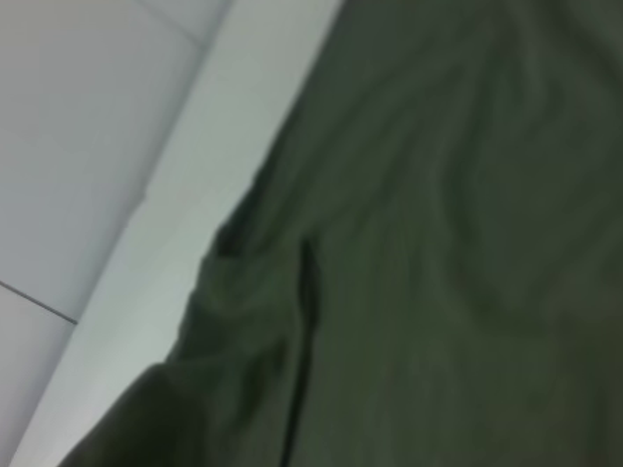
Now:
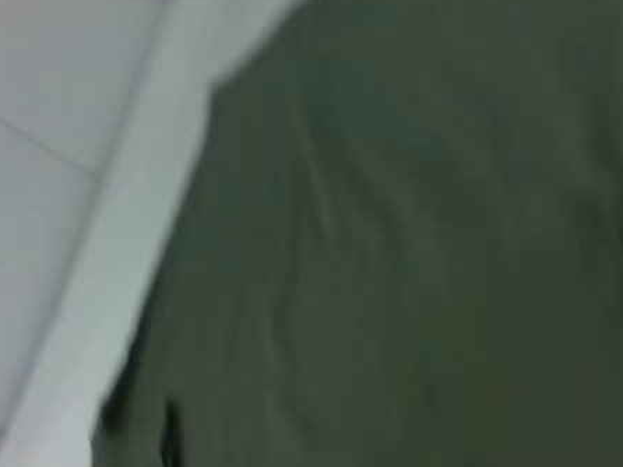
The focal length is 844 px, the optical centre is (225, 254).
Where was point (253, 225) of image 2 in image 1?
[398, 159]
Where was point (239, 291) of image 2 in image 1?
[375, 247]
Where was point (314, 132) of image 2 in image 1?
[500, 48]
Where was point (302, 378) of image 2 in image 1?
[468, 412]
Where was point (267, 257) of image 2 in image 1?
[418, 213]
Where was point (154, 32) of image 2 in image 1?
out of view
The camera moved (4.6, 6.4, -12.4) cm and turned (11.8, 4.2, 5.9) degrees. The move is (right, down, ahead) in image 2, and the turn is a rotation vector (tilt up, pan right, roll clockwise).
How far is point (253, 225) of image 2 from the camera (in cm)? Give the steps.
Match in image 1: (398, 159)
Lens distortion: small
Corrected for the turn = (398, 159) rotated by (-11.8, -4.2, -5.9) degrees = (332, 319)
Disparity in y = 319 - 225 = 94 px
Pixels from centre = 319 - 254 = 65 px
Depth = (focal length · move down - pixels from centre · move ahead) / disparity = (844 · 6.4 - 65 · (-12.4)) / 94 = (5401.6 - (-806)) / 94 = 6207.6 / 94 = 66.0 cm
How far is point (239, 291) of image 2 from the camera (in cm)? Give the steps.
Match in image 1: (375, 247)
Lens distortion: small
Corrected for the turn = (375, 247) rotated by (-11.8, -4.2, -5.9) degrees = (321, 409)
Disparity in y = 409 - 291 = 118 px
Pixels from centre = 409 - 254 = 155 px
Depth = (focal length · move down - pixels from centre · move ahead) / disparity = (844 · 6.4 - 155 · (-12.4)) / 118 = (5401.6 - (-1922)) / 118 = 7323.6 / 118 = 62.1 cm
